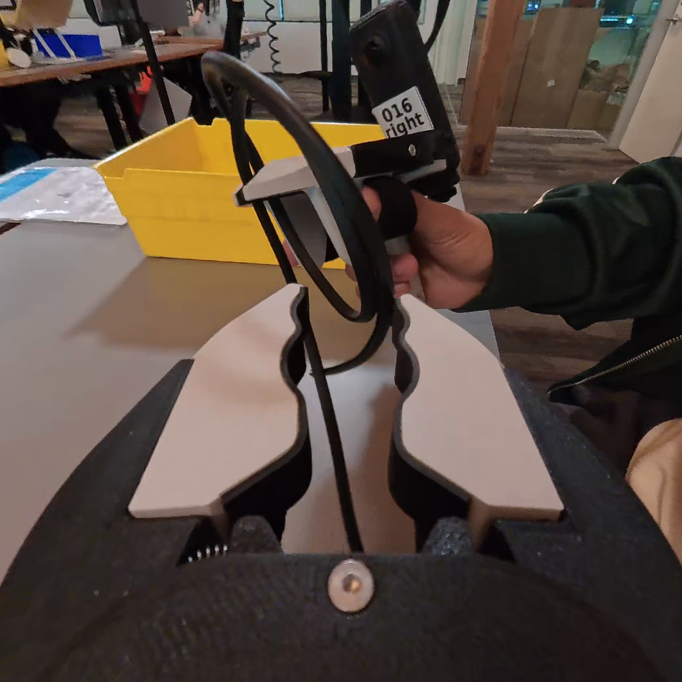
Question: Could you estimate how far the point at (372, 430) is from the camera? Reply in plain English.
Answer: The estimated depth of the point at (372, 430) from the camera is 26.3 centimetres.

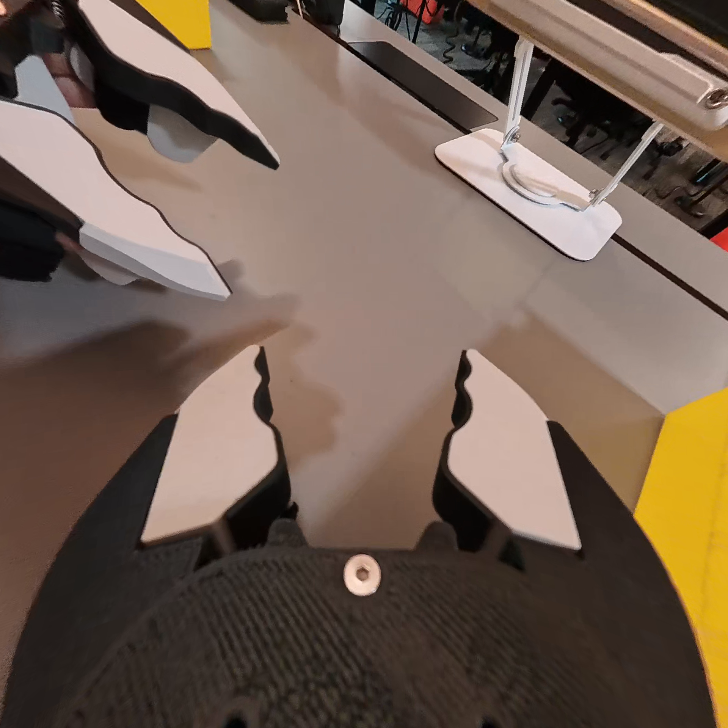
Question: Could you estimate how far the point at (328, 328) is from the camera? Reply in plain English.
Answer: The estimated depth of the point at (328, 328) from the camera is 21.5 centimetres.

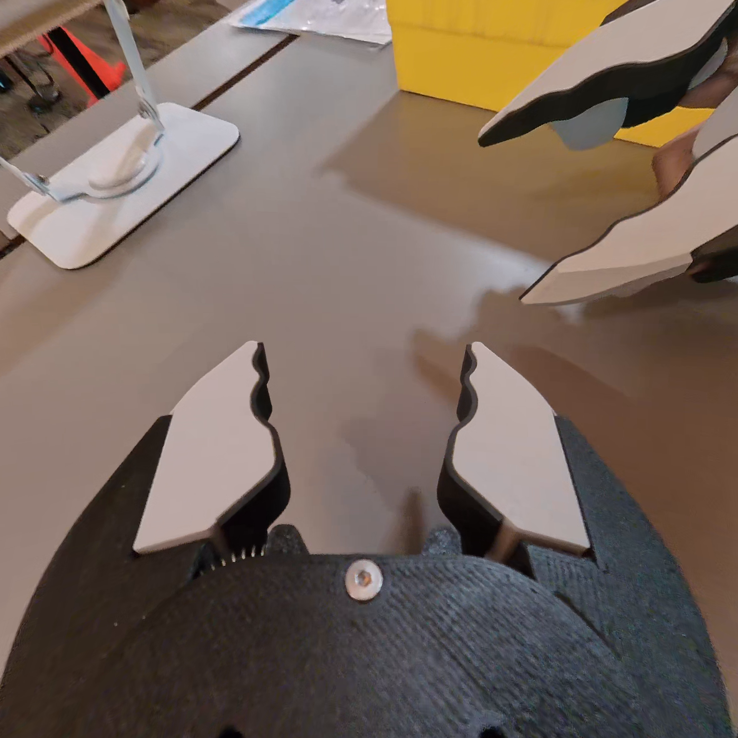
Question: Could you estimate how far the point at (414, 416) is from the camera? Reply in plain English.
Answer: The estimated depth of the point at (414, 416) from the camera is 18.1 centimetres.

